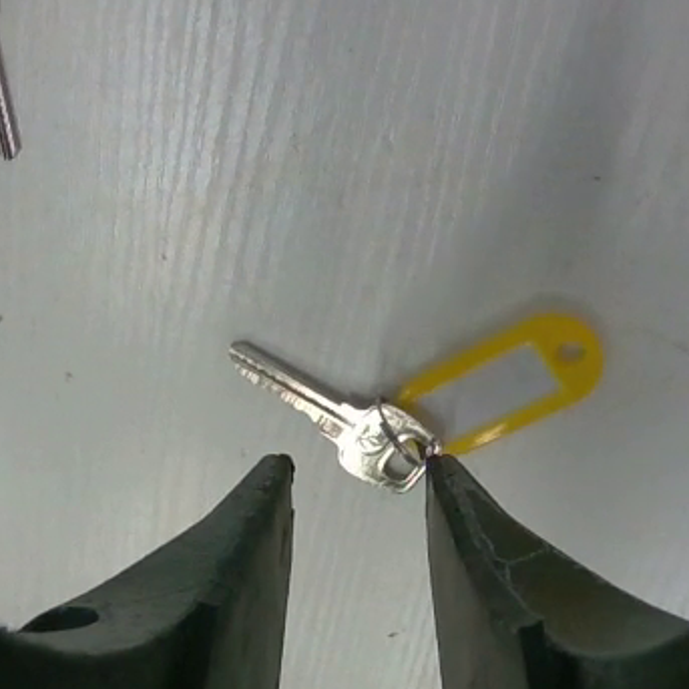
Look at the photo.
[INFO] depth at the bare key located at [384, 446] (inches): 7.2
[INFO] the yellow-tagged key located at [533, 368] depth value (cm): 16.7
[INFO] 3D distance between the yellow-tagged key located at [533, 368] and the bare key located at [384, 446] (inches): 1.5
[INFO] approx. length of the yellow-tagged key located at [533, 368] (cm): 4.2
